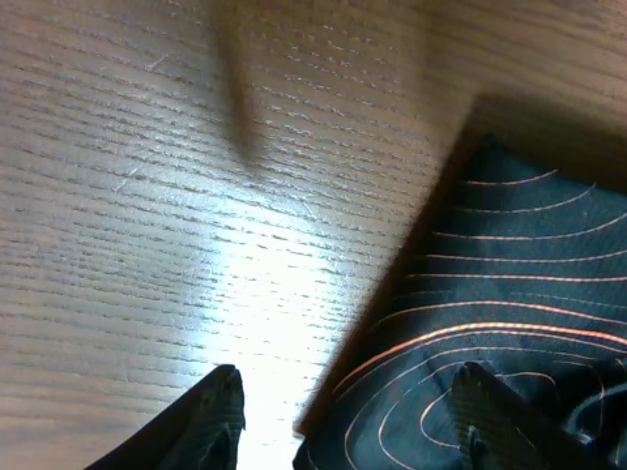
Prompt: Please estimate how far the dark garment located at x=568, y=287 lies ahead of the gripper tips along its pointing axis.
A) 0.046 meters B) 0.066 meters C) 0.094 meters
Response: B)

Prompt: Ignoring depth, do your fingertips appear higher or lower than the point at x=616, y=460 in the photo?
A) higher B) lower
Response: A)

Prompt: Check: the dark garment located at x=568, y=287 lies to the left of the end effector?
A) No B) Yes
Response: A)

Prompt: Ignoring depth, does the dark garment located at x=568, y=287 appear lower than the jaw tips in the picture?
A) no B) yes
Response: A)

